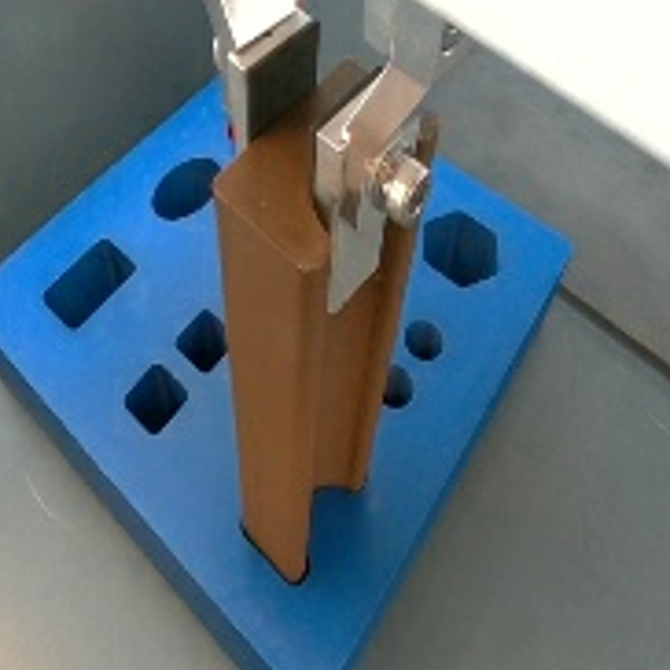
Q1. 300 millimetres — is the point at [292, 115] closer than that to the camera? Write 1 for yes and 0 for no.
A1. 1

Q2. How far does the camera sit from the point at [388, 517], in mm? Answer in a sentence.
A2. Measured from the camera, the point at [388, 517] is 245 millimetres away.

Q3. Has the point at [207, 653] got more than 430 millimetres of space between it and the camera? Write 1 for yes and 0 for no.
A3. 0

